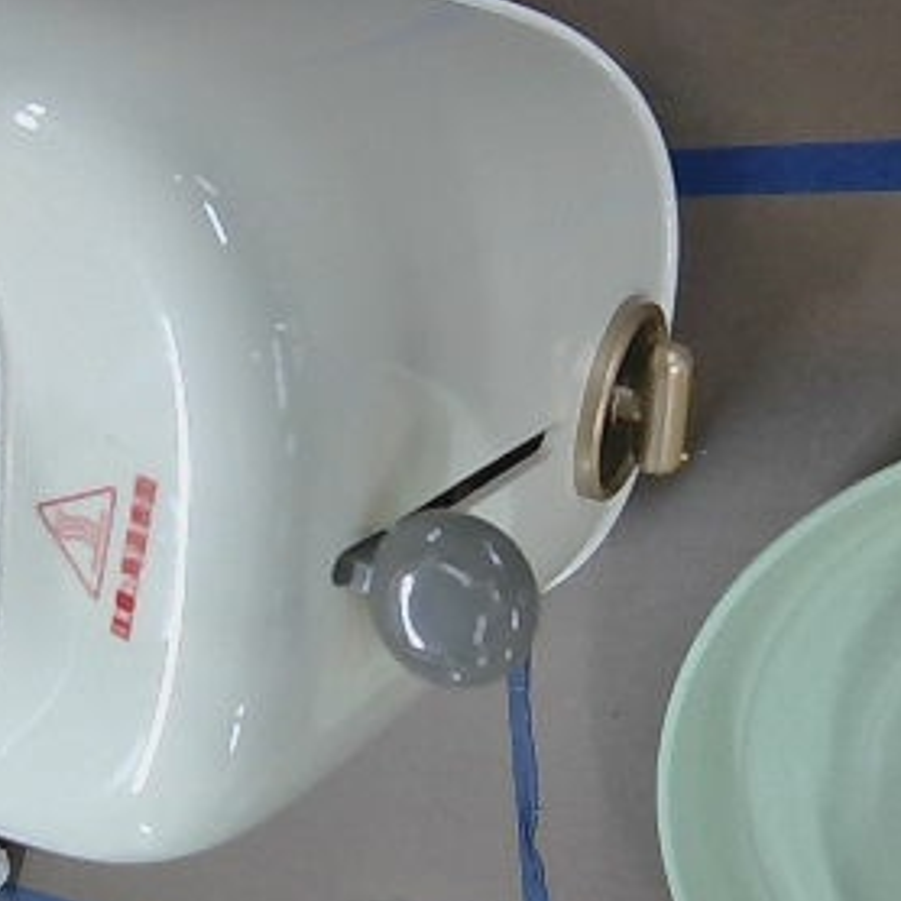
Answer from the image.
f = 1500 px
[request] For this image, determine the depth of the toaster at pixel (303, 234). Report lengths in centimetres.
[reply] 20.1 centimetres from the camera.
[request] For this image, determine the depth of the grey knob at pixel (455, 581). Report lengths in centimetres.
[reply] 19.5 centimetres from the camera.
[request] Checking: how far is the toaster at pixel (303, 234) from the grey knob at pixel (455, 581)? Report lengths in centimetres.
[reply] About 5.1 centimetres.
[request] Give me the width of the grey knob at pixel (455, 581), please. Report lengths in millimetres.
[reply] I'd estimate 23 millimetres.
